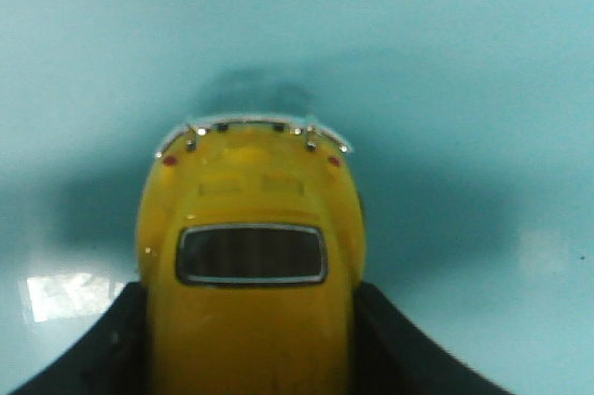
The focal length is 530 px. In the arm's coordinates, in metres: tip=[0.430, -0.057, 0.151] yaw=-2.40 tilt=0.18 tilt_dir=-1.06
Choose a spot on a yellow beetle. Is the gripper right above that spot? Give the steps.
Yellow beetle: at (249, 319)
Spot straight below the gripper: (247, 350)
Offset right in the image ≈ -0.002 m
Offset up in the image ≈ 0.017 m
Image right, in the arm's axes = (cos(yaw), sin(yaw)) = (cos(-2.40), sin(-2.40)) = (-0.737, -0.675)
Image up, in the arm's axes = (-sin(yaw), cos(yaw)) = (0.675, -0.737)
Move = offset right × image right + offset up × image up = -0.002 × (-0.737, -0.675) + 0.017 × (0.675, -0.737) = (0.013, -0.011) m
New position = tip + move = (0.430, -0.057) + (0.013, -0.011) = (0.443, -0.068) m
Distance to move = √(0.013² + (-0.011)²) = 0.017 m
Lined up (within 0.02 m)? 0.017 < 0.02, so yes
